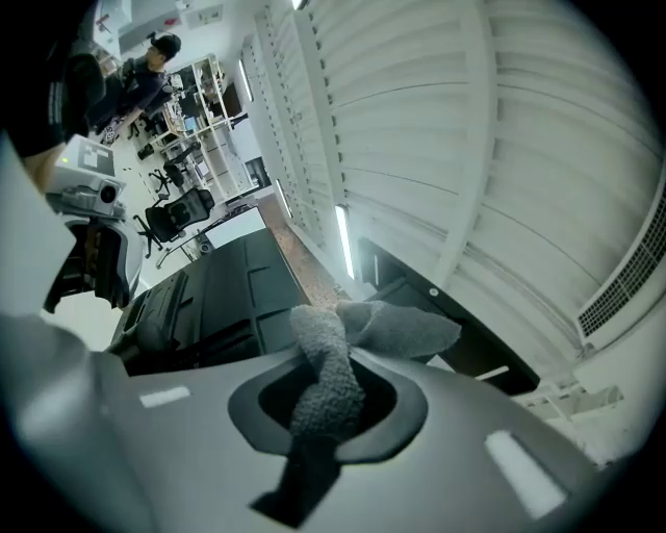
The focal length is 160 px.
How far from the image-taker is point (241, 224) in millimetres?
2169

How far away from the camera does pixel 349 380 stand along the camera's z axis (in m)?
0.074

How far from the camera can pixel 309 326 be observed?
0.315ft

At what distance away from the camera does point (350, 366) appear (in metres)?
0.081

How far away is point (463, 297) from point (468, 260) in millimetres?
379

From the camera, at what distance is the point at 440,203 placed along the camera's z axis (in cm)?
105.1

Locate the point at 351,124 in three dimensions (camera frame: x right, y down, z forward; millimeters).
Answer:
(194, -1554, 1366)

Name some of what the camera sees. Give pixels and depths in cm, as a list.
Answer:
- cloth (331, 359): 8.0 cm

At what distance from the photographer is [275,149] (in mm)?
3723

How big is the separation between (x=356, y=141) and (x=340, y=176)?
61.6cm

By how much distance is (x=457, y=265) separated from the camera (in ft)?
3.810

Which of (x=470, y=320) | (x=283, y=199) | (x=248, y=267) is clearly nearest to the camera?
(x=470, y=320)

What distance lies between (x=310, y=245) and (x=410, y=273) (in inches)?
169.56

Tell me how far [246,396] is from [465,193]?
1189 millimetres

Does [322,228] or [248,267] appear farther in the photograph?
[322,228]

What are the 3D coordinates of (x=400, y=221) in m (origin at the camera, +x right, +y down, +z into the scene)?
(0.706, -0.480, 1.558)

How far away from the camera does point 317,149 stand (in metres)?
2.175

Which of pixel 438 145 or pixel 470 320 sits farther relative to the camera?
pixel 438 145
